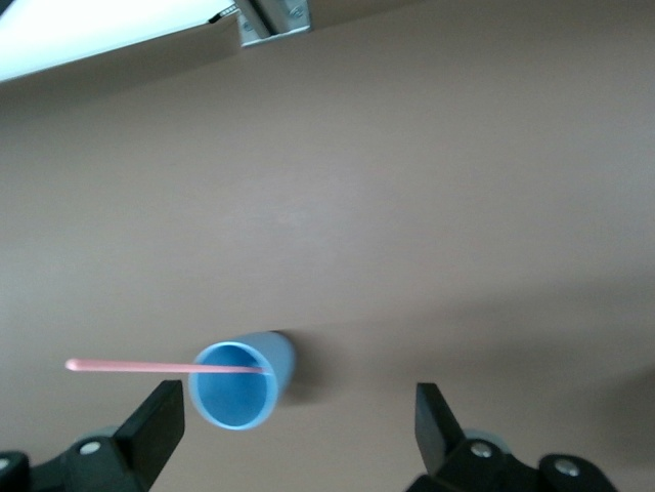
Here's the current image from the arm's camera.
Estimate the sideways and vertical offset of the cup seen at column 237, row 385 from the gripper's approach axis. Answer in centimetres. Shift 8.3 centimetres left and 11.2 centimetres down.
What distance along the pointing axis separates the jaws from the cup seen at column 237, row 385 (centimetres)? 23.6 centimetres in the pointing direction.
